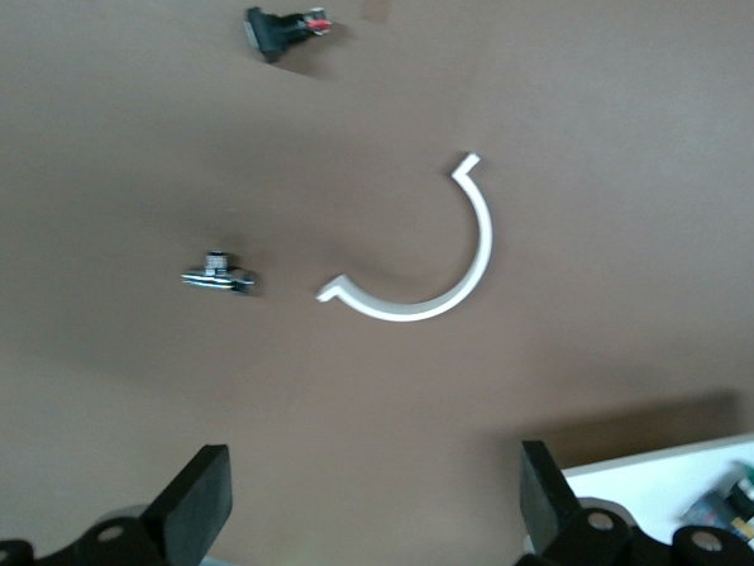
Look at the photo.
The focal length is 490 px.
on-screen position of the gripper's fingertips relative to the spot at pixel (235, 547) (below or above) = Above
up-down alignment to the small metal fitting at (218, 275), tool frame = Up 3 centimeters
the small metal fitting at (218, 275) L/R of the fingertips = Left
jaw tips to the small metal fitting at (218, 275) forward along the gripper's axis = 30 centimeters
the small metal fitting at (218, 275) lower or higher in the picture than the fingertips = Higher
